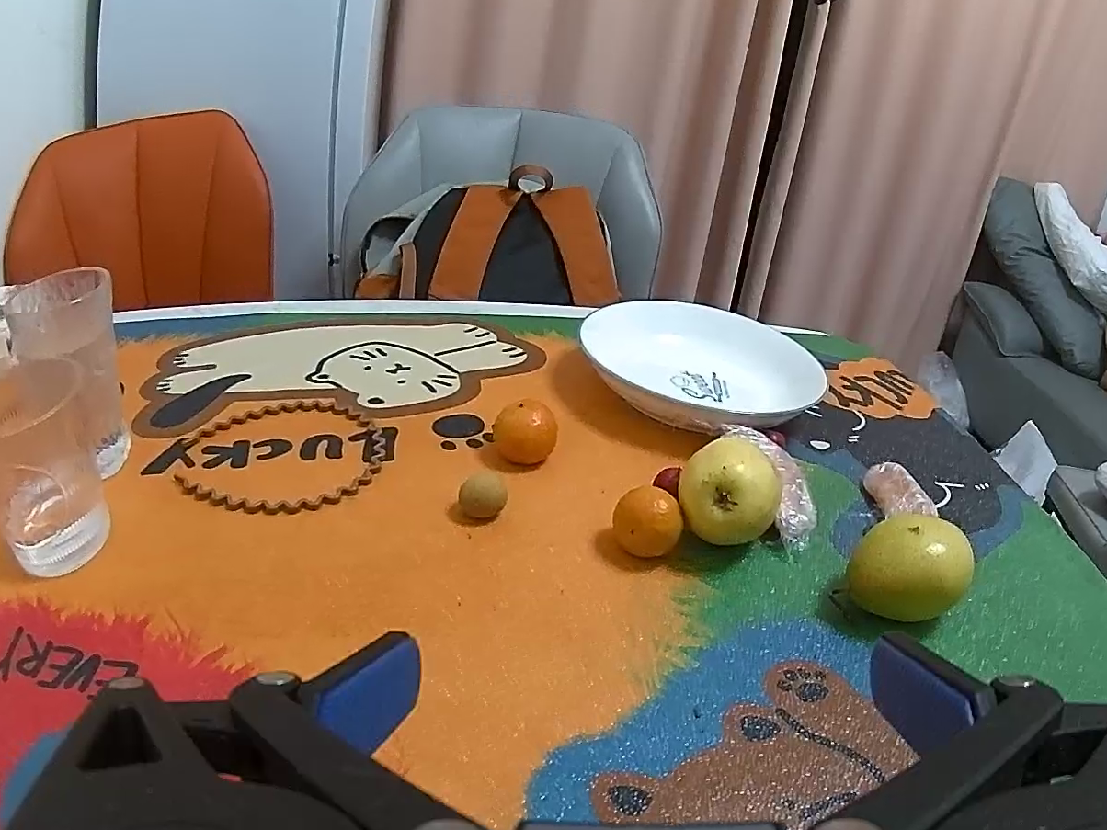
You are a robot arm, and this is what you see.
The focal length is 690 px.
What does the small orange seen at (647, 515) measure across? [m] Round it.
0.04
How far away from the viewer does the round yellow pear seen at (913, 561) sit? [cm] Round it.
35
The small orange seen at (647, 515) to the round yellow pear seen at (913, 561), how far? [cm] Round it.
15
